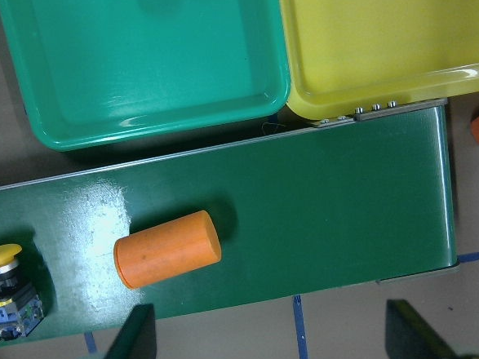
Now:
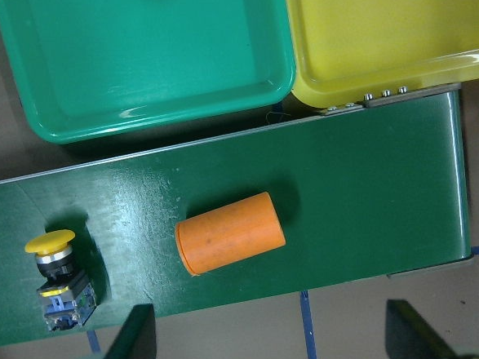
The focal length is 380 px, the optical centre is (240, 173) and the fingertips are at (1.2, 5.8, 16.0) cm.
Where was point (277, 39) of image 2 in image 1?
[274, 54]
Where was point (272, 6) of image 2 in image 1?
[269, 22]
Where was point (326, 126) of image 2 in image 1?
[315, 138]
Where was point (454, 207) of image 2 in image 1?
[439, 218]
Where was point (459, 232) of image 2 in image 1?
[444, 241]
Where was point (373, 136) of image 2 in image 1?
[362, 148]
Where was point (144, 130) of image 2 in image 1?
[144, 138]
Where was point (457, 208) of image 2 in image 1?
[443, 219]
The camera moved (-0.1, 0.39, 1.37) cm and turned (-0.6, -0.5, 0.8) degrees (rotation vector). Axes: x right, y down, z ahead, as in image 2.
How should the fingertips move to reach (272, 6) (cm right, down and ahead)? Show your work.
Match in image 1: (269, 22)
Lens distortion: small
Corrected for the turn = (269, 22) rotated by (0.6, 0.5, -0.8) degrees = (270, 17)
Disparity in y = 17 - 6 = 11 px
Pixels from centre = 17 - 173 = -156 px
Depth = (focal length × move down - pixels from centre × move ahead) / disparity = (380 × 0.39 - (-156) × 1.37) / 11 = (148.2 - (-213.72)) / 11 = 361.92 / 11 = 32.9 cm
Right of the camera ≈ 2.9 cm
Down from the camera ≈ -14.6 cm
Offset = (right, down, depth) - fingertips = (2.9, -14.6, 32.9) - (1.2, 5.8, 16.0) = (1.7, -20.4, 16.9) cm
Between the fingers? no
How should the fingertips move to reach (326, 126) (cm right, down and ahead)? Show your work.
Match in image 1: (315, 138)
Lens distortion: small
Corrected for the turn = (315, 138) rotated by (0.6, 0.5, -0.8) degrees = (318, 133)
Disparity in x = 318 - 326 = -8 px, too small to triangulate
Depth by eye ≈ 31.0 cm
Right of the camera = (x - centre x) × depth / focal length = (326 - 240) × 31.0 / 380 = 7.0 cm
Down from the camera = (y - centre y) × depth / focal length = (126 - 173) × 31.0 / 380 = -3.8 cm
Offset = (right, down, depth) - fingertips = (7.0, -3.8, 31.0) - (1.2, 5.8, 16.0) = (5.8, -9.6, 15.0) cm
Between the fingers? no
